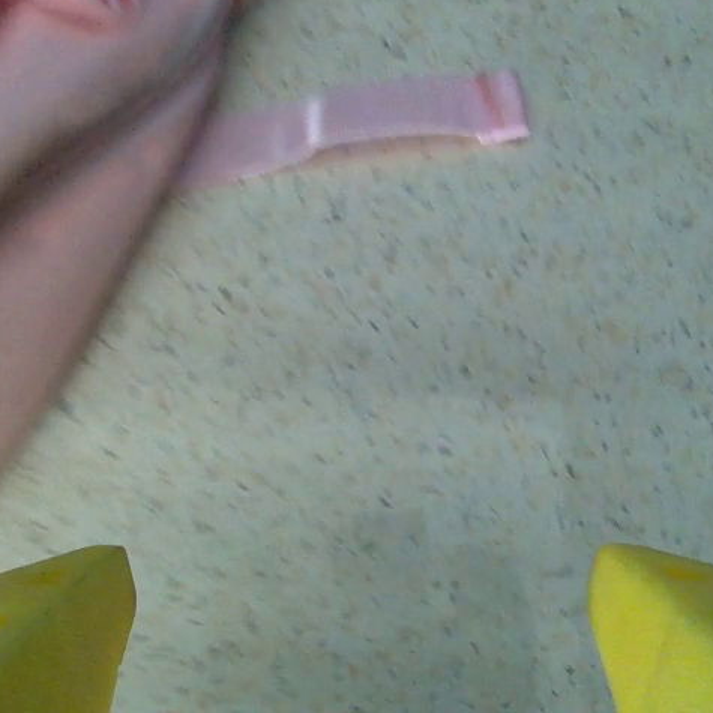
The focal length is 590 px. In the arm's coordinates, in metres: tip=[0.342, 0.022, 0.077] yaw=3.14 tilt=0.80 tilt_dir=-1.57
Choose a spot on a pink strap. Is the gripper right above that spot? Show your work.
Pink strap: pixel (255, 143)
Going straight down, the gripper lands at: (361, 573)
Gap right in the picture ≈ -0.034 m
Gap up in the picture ≈ 0.138 m
Picture right, in the arm's axes = (cos(yaw), sin(yaw)) = (cos(3.14), sin(3.14)) = (-1.000, 0.002)
Picture up, in the arm's axes = (-sin(yaw), cos(yaw)) = (-0.002, -1.000)
Move = gap right × picture right + gap up × picture up = -0.034 × (-1.000, 0.002) + 0.138 × (-0.002, -1.000) = (0.034, -0.138) m
Goal = tip + move = (0.342, 0.022) + (0.034, -0.138) = (0.376, -0.116) m
Distance to move = √(0.034² + (-0.138)²) = 0.142 m
Lined up (within 0.02 m)? 0.142 ≥ 0.02, so no
